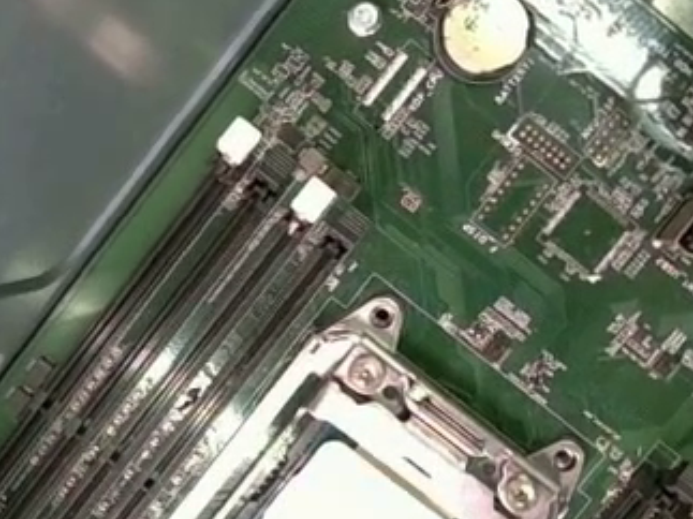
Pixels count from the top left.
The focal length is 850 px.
Compute the norm of the vector from the surface at (363, 95) to the case wall at (56, 16). Answer in a sentence.
The distance separating the surface at (363, 95) and the case wall at (56, 16) is roughly 10.0 centimetres.
Compute the norm of the vector from the surface at (464, 324) to the surface at (168, 226). Answer in a sentence.
The distance separating the surface at (464, 324) and the surface at (168, 226) is roughly 7.4 centimetres.
Compute the norm of the vector from the surface at (661, 260) to the surface at (52, 127). Answer in a sentence.
The distance separating the surface at (661, 260) and the surface at (52, 127) is roughly 14.0 centimetres.
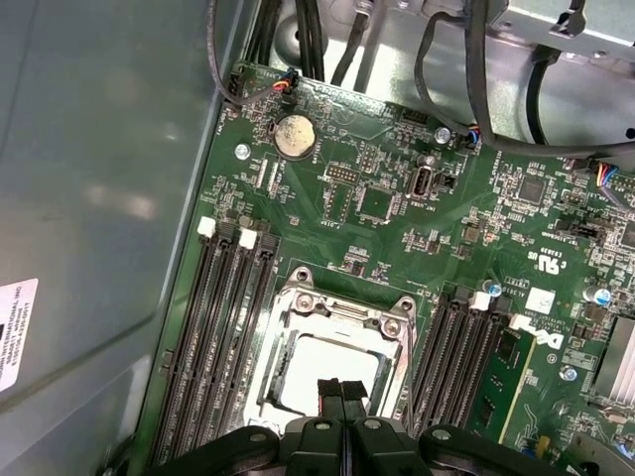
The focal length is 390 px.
Compute the norm of the vector from the round coin battery at (295, 136) to the surface at (437, 444). Answer in a sentence.
The distance separating the round coin battery at (295, 136) and the surface at (437, 444) is roughly 14.4 centimetres.
Compute the norm of the vector from the green circuit board at (397, 248) to the surface at (224, 450). Answer in a sentence.
The distance separating the green circuit board at (397, 248) and the surface at (224, 450) is roughly 13.2 centimetres.
Compute the norm of the vector from the surface at (494, 455) to the surface at (355, 239). Answer in a sentence.
The distance separating the surface at (494, 455) and the surface at (355, 239) is roughly 12.0 centimetres.
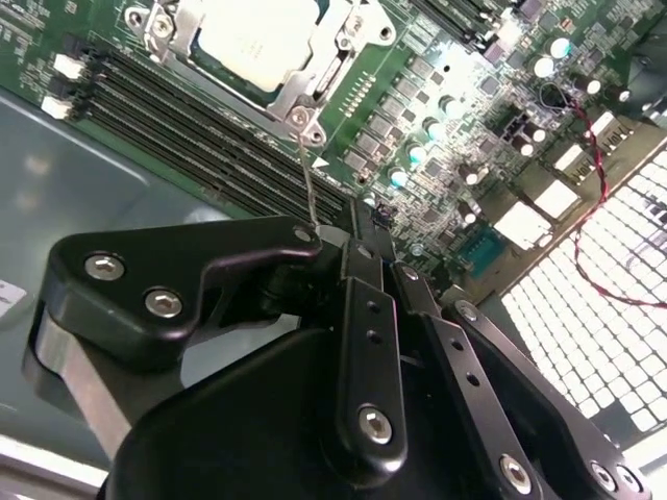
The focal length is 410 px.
Compute the norm of the vector from the thin metal locking lever at (310, 191) to the cpu cover at (318, 78). Answer in a sentence.
The distance separating the thin metal locking lever at (310, 191) and the cpu cover at (318, 78) is roughly 5.5 centimetres.
Compute the norm of the vector from the surface at (113, 290) to the surface at (63, 315). Answer in a sentence.
The distance separating the surface at (113, 290) and the surface at (63, 315) is roughly 0.9 centimetres.
Compute the norm of the vector from the surface at (219, 248) to the surface at (320, 139). Answer in a sentence.
The distance separating the surface at (219, 248) and the surface at (320, 139) is roughly 12.8 centimetres.
